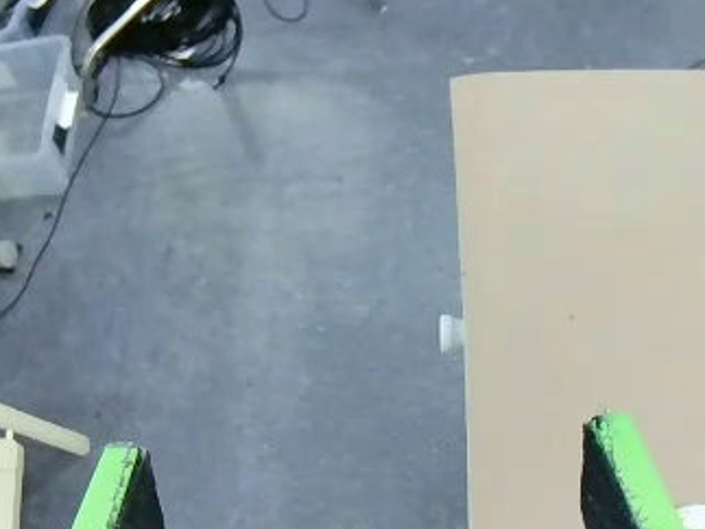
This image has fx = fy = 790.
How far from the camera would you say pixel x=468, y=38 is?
180.1 centimeters

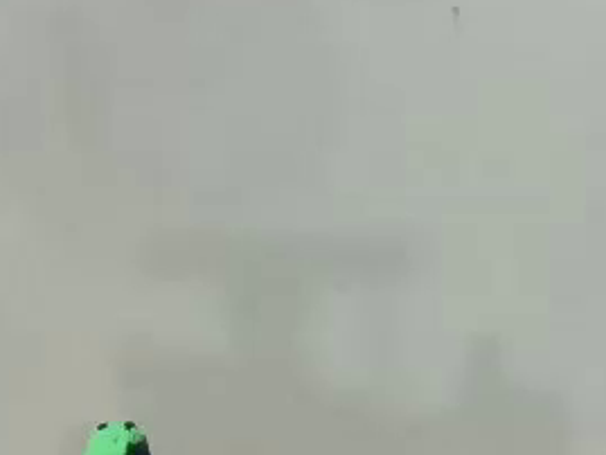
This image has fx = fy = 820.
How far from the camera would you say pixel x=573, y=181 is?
25.5 centimeters

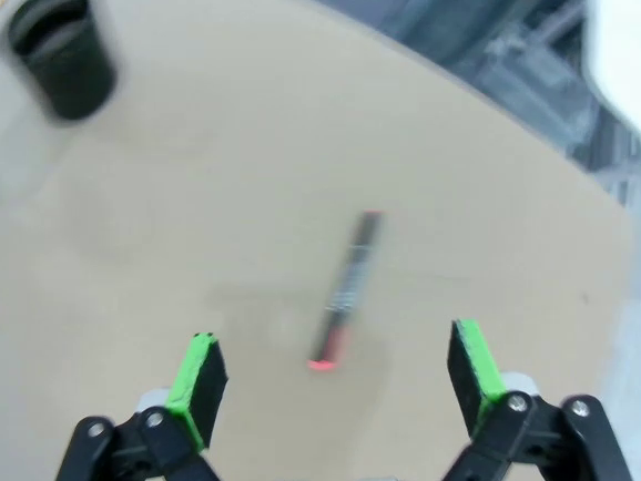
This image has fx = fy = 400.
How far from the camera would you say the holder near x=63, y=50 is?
21.3 centimeters

